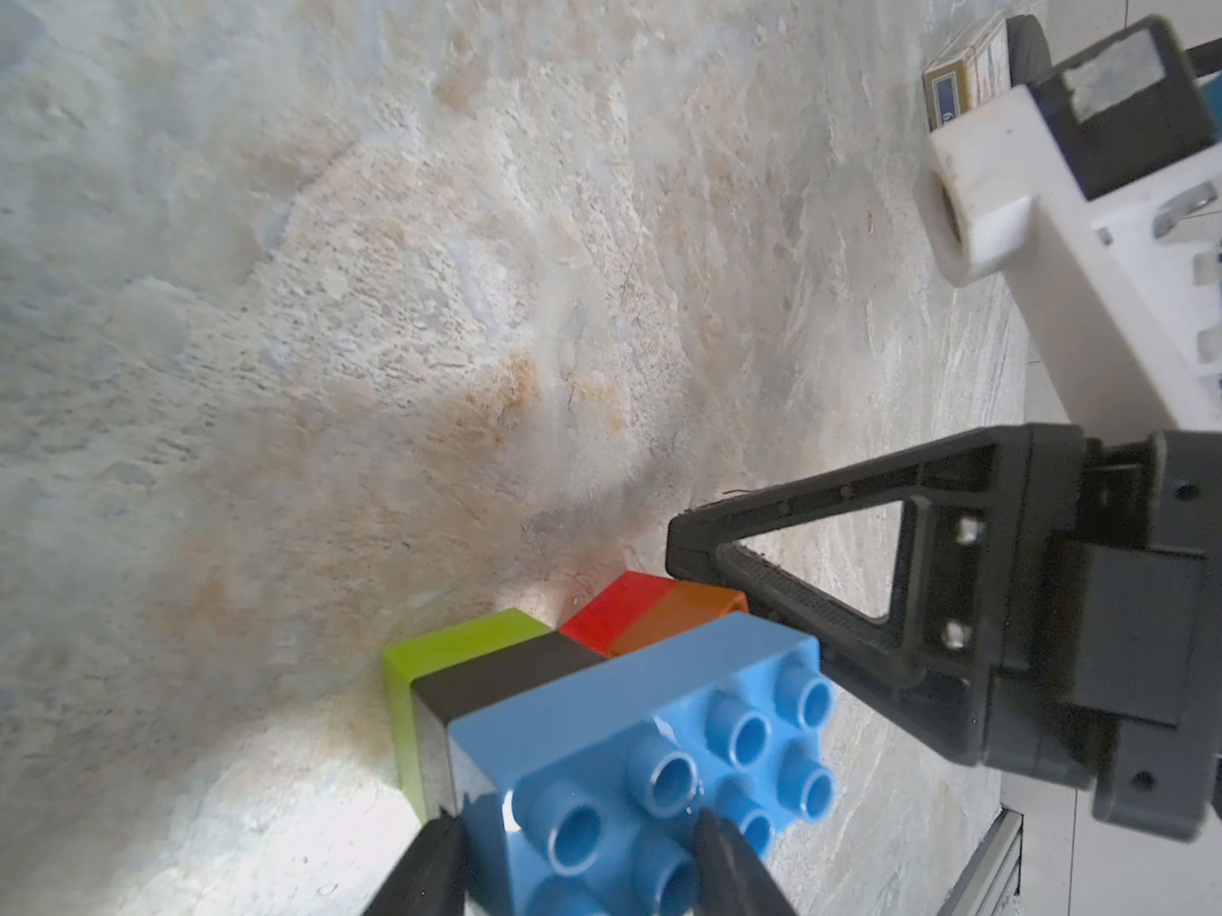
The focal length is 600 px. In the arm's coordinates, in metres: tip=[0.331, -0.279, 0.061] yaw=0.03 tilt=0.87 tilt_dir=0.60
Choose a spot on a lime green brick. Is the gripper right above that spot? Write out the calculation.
Lime green brick: at (473, 641)
Spot straight below the gripper: (583, 841)
Gap right in the picture ≈ 0.003 m
Gap up in the picture ≈ 0.023 m
Picture right, in the arm's axes = (cos(yaw), sin(yaw)) = (cos(0.03), sin(0.03)) = (1.000, 0.030)
Picture up, in the arm's axes = (-sin(yaw), cos(yaw)) = (-0.030, 1.000)
Move = gap right × picture right + gap up × picture up = 0.003 × (1.000, 0.030) + 0.023 × (-0.030, 1.000) = (0.002, 0.023) m
Goal = tip + move = (0.331, -0.279) + (0.002, 0.023) = (0.333, -0.256) m
Length of the move = √(0.002² + 0.023²) = 0.023 m
Lined up (within 0.02 m)? 0.023 ≥ 0.02, so no
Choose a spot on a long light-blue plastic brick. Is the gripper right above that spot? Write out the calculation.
Long light-blue plastic brick: at (592, 765)
Spot straight below the gripper: (583, 841)
Gap right in the picture ≈ -0.009 m
Gap up in the picture ≈ 0.018 m
Picture right, in the arm's axes = (cos(yaw), sin(yaw)) = (cos(0.03), sin(0.03)) = (1.000, 0.030)
Picture up, in the arm's axes = (-sin(yaw), cos(yaw)) = (-0.030, 1.000)
Move = gap right × picture right + gap up × picture up = -0.009 × (1.000, 0.030) + 0.018 × (-0.030, 1.000) = (-0.010, 0.018) m
Goal = tip + move = (0.331, -0.279) + (-0.010, 0.018) = (0.321, -0.261) m
Length of the move = √((-0.010)² + 0.018²) = 0.021 m
Lined up (within 0.02 m)? 0.021 ≥ 0.02, so no
